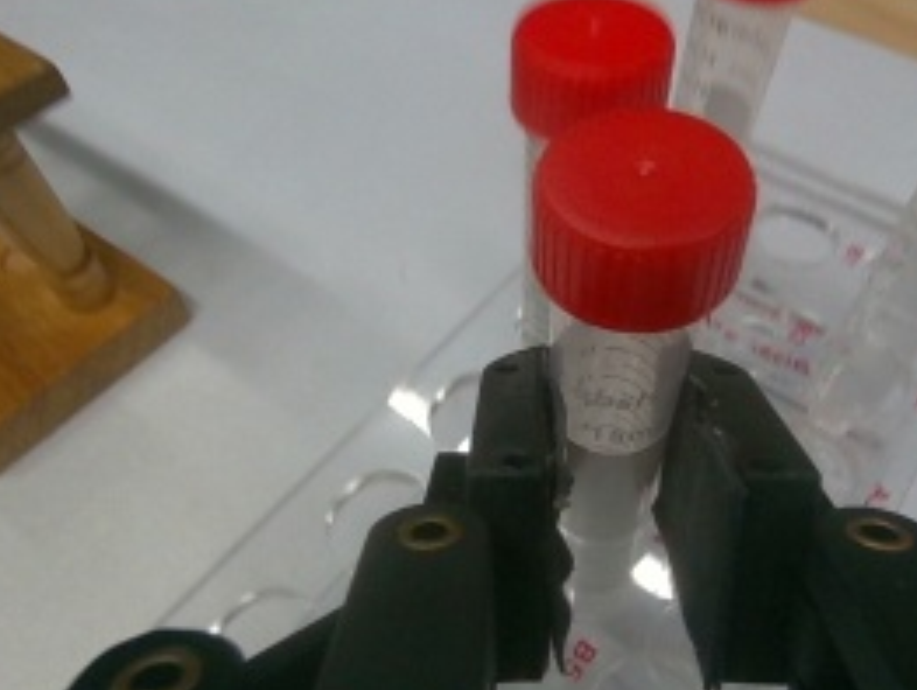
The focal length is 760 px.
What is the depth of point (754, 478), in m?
0.071
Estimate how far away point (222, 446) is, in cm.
20.5
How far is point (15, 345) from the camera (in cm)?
20.6
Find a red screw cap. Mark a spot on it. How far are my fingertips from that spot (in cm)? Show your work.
Where the fingertips would meet: pixel (594, 418), depth ≈ 11.2 cm
Red screw cap: pixel (593, 40), depth ≈ 9.2 cm
Forward = object depth − fingertip depth = 9.2 − 11.2 = -2.0 cm
Right of the fingertips ≈ -0.2 cm
Down from the fingertips ≈ -4.7 cm
Straight-line distance = √(forward² + right² + down²) = √((-2.0)² + (-0.2)² + (-4.7)²) = 5.1 cm
